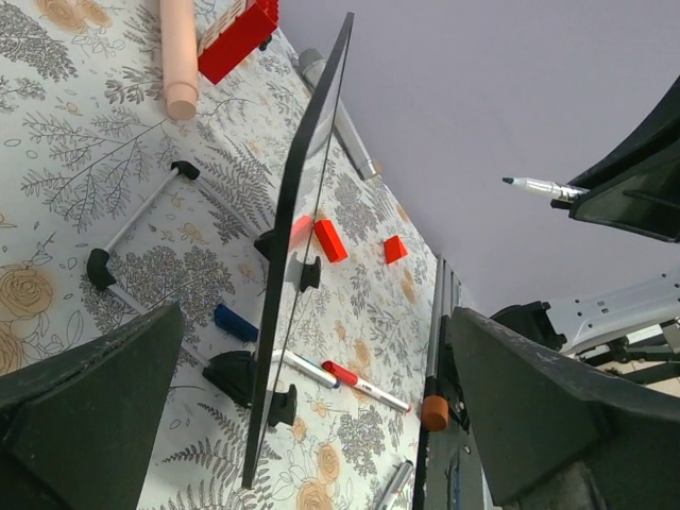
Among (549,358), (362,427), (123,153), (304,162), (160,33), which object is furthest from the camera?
(160,33)

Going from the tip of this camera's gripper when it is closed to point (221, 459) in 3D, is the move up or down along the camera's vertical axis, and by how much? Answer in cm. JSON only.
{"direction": "down", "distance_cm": 10.7}

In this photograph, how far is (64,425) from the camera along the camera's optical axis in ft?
0.259

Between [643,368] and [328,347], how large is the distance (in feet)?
4.611

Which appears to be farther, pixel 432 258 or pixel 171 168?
pixel 432 258

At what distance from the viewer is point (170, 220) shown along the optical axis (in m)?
0.343

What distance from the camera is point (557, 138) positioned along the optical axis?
2.669ft

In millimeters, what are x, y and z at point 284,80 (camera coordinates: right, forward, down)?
(-86, 694, -266)

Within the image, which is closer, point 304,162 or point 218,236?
point 304,162

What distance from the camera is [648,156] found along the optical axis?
0.304m

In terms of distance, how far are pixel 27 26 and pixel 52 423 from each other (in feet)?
1.159

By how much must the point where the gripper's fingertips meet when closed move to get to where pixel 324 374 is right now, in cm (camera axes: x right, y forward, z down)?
(-0.5, 24.7, 8.4)

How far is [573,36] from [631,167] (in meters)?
0.571

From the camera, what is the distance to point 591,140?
804mm

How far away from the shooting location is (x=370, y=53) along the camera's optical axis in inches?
32.00

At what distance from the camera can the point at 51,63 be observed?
1.040ft

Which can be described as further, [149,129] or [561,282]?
[561,282]

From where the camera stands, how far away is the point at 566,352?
0.586 meters

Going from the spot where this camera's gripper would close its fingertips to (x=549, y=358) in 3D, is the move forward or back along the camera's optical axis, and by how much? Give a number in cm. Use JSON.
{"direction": "back", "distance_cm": 4.8}

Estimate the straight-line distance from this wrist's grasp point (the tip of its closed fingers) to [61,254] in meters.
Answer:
0.186

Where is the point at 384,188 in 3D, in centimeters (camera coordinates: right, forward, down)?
(8.0, 85.0, -12.2)

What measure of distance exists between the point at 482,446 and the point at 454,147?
79.3cm

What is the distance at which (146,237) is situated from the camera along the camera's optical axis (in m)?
0.314

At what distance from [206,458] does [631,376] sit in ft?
5.094

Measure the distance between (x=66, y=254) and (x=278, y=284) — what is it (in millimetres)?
168

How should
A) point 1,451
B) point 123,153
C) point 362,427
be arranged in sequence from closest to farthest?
1. point 1,451
2. point 123,153
3. point 362,427

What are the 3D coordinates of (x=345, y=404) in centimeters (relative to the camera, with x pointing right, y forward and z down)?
(0.5, 41.8, 13.7)
